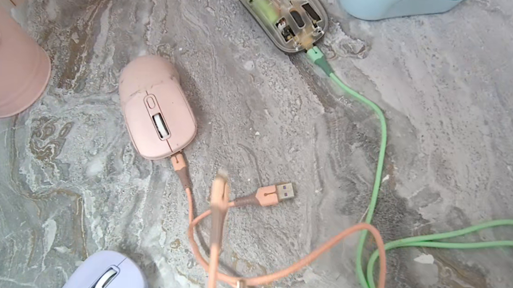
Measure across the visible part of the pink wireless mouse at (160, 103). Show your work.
Physical span ≈ 5.4 cm
Edge pixels: (124, 116), (184, 96)
Span in pixels = √((184 − 124)² + (116 − 96)²) = 63 px
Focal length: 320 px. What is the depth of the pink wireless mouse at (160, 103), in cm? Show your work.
Distance = focal length × physical span ÷ span in pixels = 320 × 5.4 ÷ 63 = 27.4 cm
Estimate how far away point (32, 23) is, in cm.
38.1
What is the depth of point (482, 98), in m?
0.261
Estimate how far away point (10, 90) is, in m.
0.317
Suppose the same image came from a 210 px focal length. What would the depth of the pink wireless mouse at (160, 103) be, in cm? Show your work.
Distance = focal length × physical span ÷ span in pixels = 210 × 5.4 ÷ 63 = 18.0 cm
